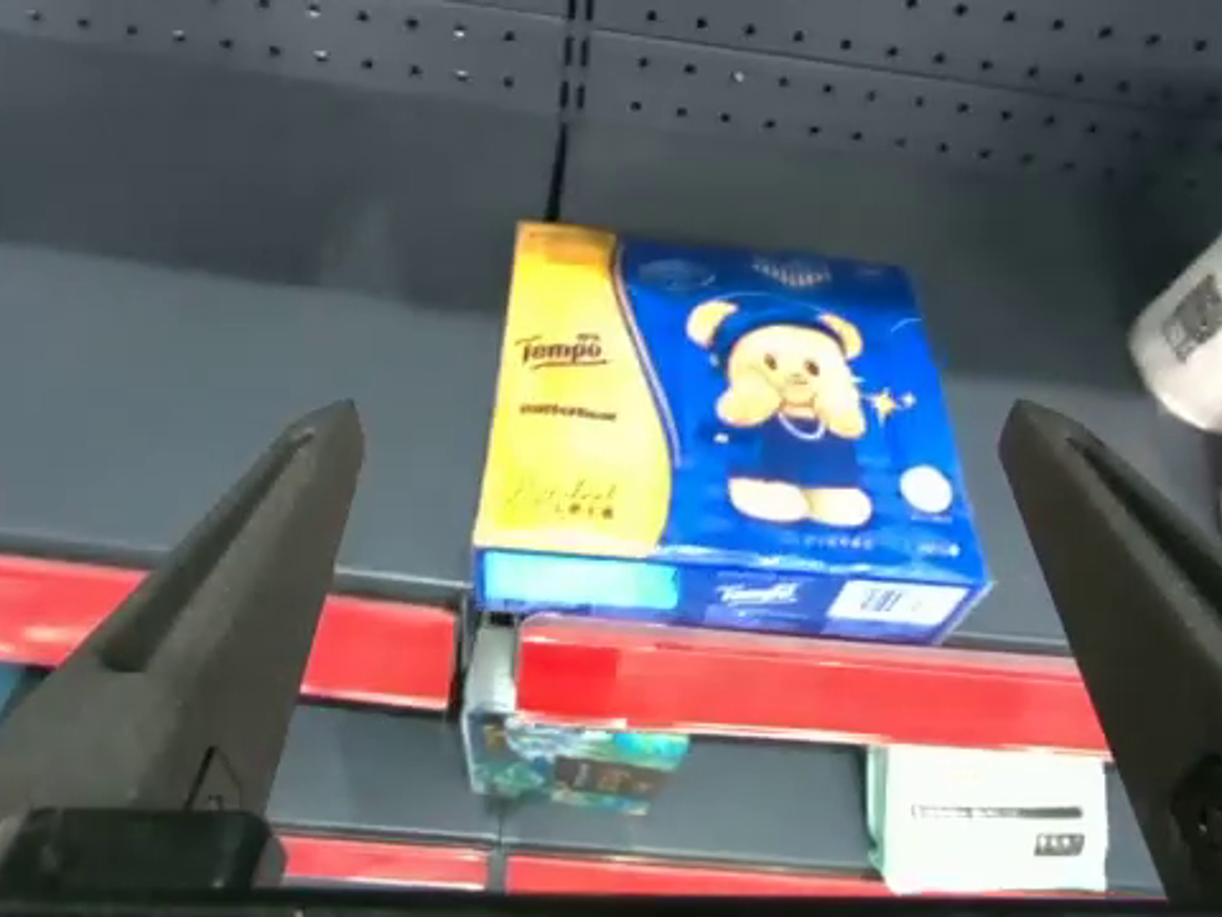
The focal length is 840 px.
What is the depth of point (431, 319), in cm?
35.5
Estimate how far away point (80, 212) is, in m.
0.365
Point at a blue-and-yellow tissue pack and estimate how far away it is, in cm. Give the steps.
Pixel: (721, 487)
Endpoints: (496, 416), (955, 450)
Size in the image = √((955 − 496)² + (450 − 416)²) = 460 px
Actual size ≈ 15.4 cm
Distance = focal length × actual size / size in the image = 840 × 15.4 / 460 = 28.1 cm
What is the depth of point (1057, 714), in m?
0.314
